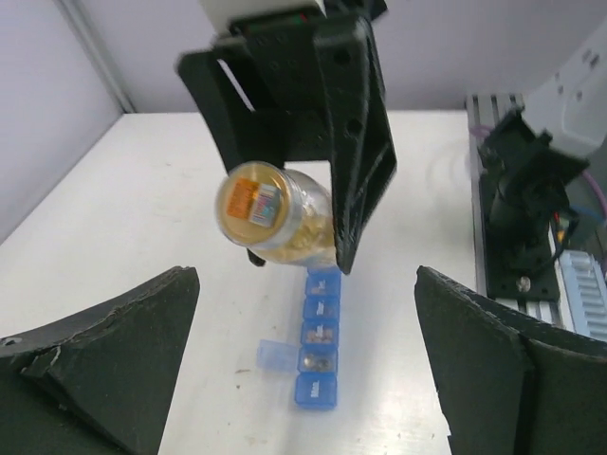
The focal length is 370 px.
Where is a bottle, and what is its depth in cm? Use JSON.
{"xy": [272, 210], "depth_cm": 16.4}
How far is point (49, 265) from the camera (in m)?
0.539
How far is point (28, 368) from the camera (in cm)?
6.1
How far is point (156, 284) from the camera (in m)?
0.118
